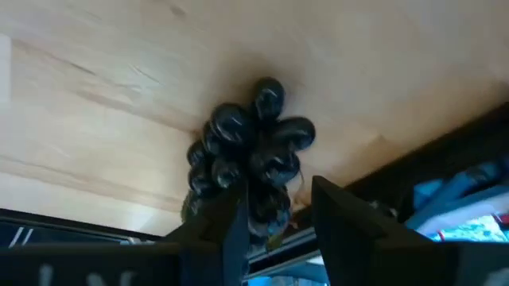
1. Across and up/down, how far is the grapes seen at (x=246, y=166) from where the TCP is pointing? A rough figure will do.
left by 14 mm, up by 5 mm
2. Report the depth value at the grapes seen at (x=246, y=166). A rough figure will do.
approximately 116 mm
